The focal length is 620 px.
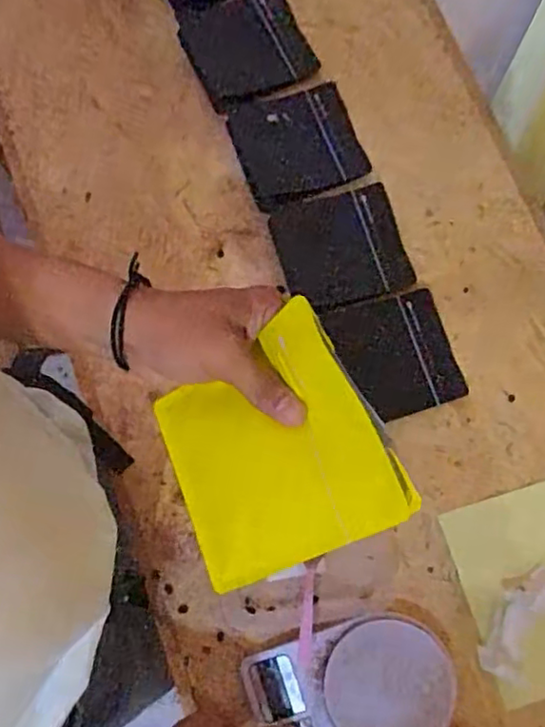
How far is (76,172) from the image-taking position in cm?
79.2

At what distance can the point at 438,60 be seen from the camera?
84.9 centimetres

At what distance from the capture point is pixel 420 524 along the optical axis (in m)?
0.650

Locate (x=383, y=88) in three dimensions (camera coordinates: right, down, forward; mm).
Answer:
(144, -344, 858)

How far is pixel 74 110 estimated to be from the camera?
84.2cm

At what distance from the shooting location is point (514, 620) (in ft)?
1.999

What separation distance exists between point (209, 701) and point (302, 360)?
0.428 metres

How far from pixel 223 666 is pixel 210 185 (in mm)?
548

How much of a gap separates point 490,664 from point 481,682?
20mm

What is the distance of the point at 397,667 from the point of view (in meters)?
0.573

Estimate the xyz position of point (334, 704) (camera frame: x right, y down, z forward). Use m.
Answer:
(0.061, 0.336, 0.569)

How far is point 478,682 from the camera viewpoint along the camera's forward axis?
0.597 metres

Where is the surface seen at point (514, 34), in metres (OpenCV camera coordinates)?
(0.500, -0.663, 1.388)

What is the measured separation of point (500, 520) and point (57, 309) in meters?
0.502

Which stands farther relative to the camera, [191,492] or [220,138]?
[220,138]

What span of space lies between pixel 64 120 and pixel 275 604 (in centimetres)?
64.4

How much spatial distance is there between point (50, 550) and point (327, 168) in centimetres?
59.4

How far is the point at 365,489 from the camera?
319 millimetres

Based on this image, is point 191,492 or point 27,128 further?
point 27,128

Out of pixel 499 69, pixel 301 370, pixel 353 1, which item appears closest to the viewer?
pixel 301 370

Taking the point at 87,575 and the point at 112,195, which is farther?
the point at 112,195

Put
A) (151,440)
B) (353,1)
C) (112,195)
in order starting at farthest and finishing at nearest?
(353,1), (112,195), (151,440)

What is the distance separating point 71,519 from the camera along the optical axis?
0.352 meters
